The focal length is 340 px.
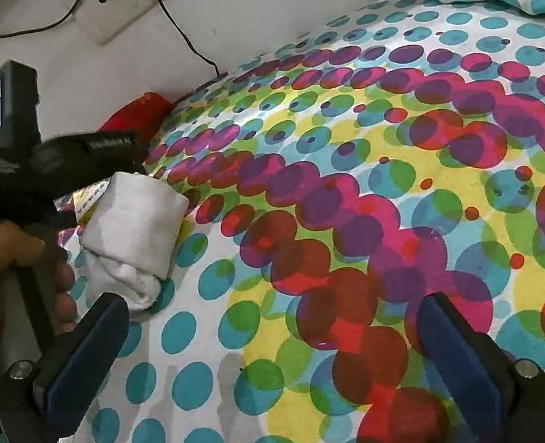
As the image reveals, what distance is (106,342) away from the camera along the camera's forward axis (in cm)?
9.4

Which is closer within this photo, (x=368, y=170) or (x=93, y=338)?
(x=93, y=338)

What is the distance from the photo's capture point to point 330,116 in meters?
0.220

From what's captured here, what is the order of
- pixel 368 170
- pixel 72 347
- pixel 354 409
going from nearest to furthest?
pixel 72 347 < pixel 354 409 < pixel 368 170

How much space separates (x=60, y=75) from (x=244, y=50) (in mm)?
233

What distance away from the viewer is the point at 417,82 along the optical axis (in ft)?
0.644

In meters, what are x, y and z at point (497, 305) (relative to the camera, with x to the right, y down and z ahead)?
(0.080, 0.031, 0.102)

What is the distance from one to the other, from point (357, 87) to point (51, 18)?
34.8 centimetres

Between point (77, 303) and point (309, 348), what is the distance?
201 millimetres

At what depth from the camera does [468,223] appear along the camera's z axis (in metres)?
0.126

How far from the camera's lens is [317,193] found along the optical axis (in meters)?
0.183

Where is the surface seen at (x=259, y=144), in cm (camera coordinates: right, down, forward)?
(-0.9, -5.5, 24.0)

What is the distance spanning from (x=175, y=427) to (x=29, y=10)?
1.421ft

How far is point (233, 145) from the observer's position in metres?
0.259

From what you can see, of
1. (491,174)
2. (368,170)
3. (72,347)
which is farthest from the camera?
(368,170)

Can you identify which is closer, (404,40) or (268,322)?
(268,322)

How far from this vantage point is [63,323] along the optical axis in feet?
0.505

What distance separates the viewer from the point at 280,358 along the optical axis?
0.136 metres

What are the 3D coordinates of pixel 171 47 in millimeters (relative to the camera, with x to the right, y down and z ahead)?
(-113, -192, 337)

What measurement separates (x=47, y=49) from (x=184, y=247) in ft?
1.057

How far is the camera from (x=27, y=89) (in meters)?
0.165

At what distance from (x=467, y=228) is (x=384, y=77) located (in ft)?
0.450

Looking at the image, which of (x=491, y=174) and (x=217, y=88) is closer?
(x=491, y=174)
